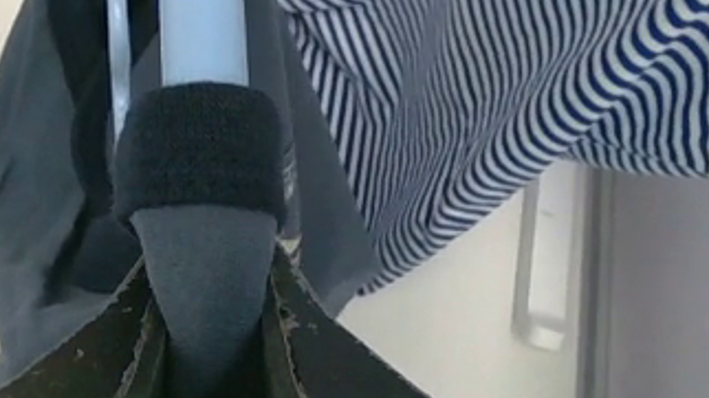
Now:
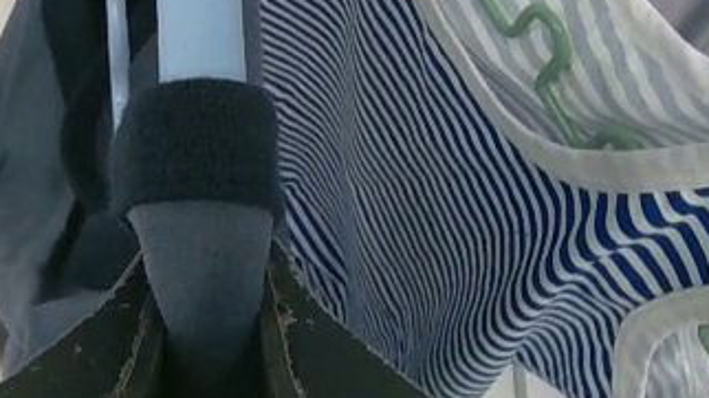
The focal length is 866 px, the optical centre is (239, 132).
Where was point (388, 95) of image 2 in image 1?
out of view
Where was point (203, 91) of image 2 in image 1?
moved
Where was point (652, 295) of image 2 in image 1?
out of view
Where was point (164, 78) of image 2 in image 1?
moved
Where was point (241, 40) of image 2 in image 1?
moved
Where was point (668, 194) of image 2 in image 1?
out of view
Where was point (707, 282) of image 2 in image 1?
out of view
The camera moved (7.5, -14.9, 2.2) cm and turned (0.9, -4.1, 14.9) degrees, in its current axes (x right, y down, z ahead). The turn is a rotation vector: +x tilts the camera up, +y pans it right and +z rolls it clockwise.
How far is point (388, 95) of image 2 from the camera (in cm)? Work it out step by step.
Same point in image 1: out of view, so can't triangulate
Depth by eye ~ 39.0 cm
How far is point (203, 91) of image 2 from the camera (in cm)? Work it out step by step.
Same point in image 1: it moved, so can't triangulate
Depth by eye ~ 10.9 cm
